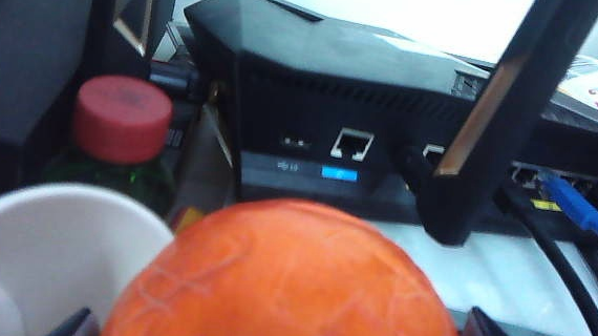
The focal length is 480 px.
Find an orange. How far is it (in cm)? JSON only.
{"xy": [278, 297], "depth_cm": 7.7}
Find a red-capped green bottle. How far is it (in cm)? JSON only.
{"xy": [121, 124], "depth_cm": 14.6}
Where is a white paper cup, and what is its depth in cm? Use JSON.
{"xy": [47, 246], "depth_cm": 12.2}
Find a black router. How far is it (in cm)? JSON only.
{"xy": [341, 107], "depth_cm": 18.4}
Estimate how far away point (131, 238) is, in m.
0.13
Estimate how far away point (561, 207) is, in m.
0.23
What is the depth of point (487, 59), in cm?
50.2
